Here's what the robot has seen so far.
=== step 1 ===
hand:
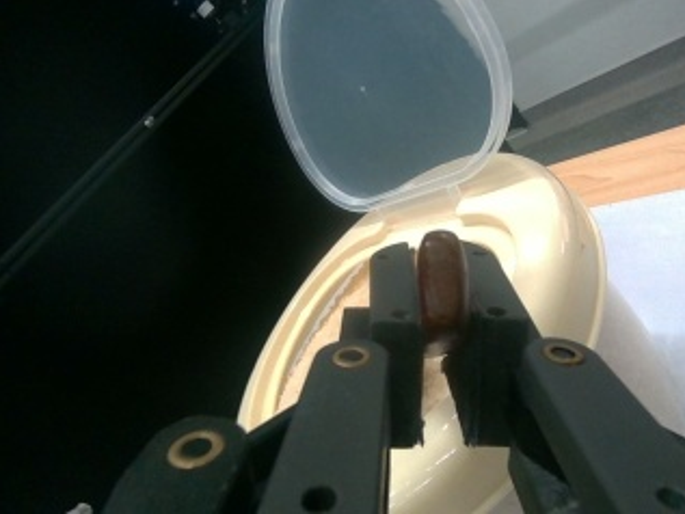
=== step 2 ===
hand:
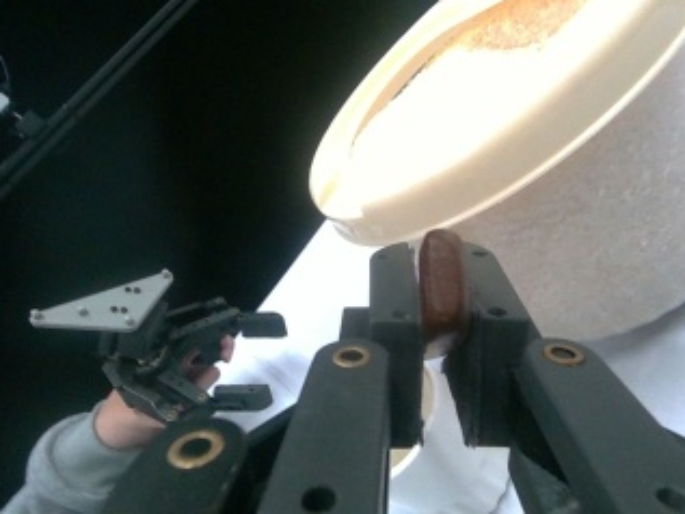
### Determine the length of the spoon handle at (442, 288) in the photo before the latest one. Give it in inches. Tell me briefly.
around 0.9 inches

